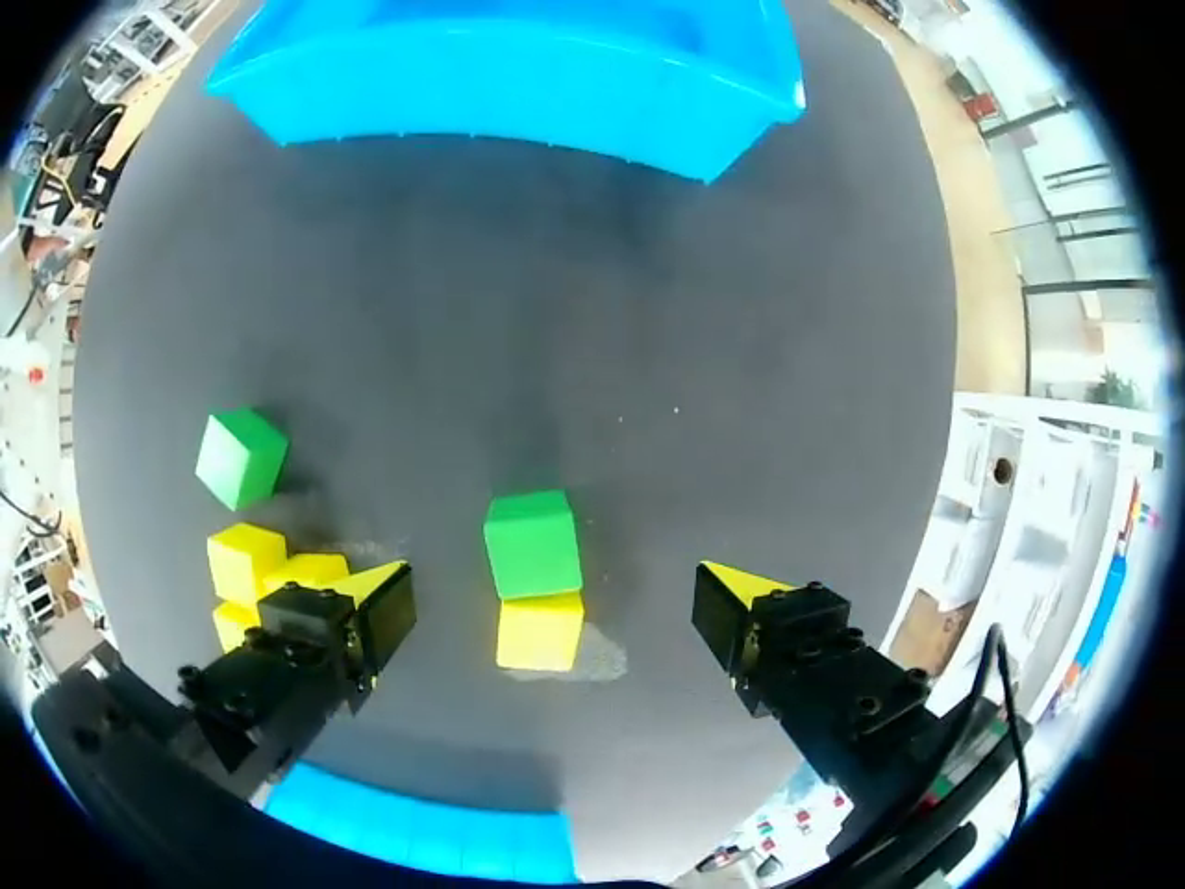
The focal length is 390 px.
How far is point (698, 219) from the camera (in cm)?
14.1
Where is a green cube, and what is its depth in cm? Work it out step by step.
Pixel: (532, 550)
Edge pixels: (488, 551), (576, 539)
Apparent size = √((576 − 488)² + (551 − 539)²) = 89 px
Actual size ≈ 2.9 cm
Distance from the camera = focal length × actual size / apparent size = 390 × 2.9 / 89 = 12.7 cm
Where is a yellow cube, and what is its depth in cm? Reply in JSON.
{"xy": [537, 628], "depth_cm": 12.4}
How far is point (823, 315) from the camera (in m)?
0.148
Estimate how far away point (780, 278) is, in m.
0.145
